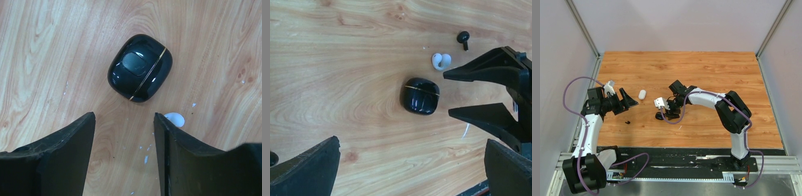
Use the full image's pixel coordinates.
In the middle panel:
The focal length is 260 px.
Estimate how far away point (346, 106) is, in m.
0.270
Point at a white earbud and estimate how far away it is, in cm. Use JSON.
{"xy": [440, 60], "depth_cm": 34.3}
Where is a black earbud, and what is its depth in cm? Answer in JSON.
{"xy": [463, 37], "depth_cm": 36.9}
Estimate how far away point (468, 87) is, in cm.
41.1
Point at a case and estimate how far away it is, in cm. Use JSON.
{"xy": [421, 96], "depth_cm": 31.2}
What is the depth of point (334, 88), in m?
0.258
